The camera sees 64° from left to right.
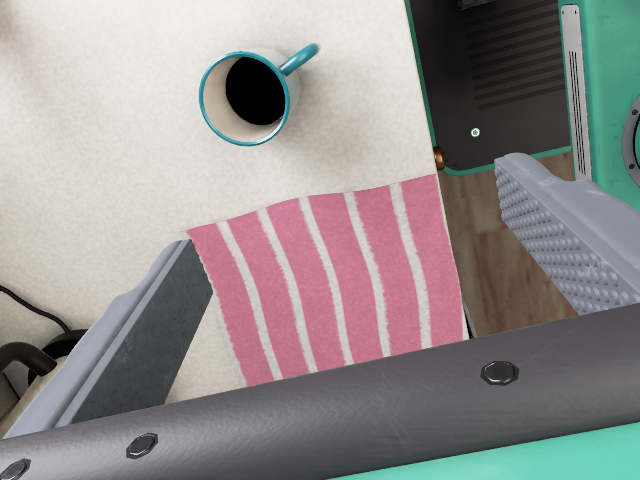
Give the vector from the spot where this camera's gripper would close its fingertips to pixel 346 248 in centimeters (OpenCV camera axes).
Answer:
(2.2, 1.4, 40.6)

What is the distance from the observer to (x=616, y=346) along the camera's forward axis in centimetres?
6.4

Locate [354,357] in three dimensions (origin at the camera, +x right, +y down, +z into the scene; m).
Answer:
(0.044, 0.150, 0.651)

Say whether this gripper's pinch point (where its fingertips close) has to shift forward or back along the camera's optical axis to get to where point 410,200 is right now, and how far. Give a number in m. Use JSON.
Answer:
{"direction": "forward", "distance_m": 0.377}

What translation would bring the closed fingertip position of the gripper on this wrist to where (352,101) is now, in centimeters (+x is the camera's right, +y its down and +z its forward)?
(2.5, -13.9, 34.1)

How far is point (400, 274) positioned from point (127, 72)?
37.2cm

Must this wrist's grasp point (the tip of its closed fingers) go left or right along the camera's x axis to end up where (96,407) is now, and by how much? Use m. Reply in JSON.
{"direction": "left", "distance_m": 0.058}

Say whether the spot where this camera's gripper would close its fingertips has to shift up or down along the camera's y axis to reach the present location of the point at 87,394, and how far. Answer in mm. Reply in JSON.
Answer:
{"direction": "down", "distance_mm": 37}

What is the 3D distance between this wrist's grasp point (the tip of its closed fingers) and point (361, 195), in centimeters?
38.3

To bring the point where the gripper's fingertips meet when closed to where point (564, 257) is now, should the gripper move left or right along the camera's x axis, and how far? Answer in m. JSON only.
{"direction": "right", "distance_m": 0.050}

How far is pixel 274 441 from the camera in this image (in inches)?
2.60

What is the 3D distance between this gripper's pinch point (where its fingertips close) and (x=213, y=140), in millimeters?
403

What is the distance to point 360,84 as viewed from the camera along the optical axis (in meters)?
0.519

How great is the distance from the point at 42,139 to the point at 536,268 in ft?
4.576

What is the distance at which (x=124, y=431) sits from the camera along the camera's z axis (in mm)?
77

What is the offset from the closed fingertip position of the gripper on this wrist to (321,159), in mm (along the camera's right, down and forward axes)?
(-7, -83, 368)

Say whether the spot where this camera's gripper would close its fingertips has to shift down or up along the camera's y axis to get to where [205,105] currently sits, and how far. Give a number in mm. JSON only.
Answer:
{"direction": "up", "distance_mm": 114}

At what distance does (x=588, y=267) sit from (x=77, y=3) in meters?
0.556

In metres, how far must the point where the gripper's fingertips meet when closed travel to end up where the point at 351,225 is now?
0.395

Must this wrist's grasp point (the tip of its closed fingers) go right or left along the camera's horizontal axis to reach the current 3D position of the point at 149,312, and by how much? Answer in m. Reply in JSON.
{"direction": "left", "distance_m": 0.057}
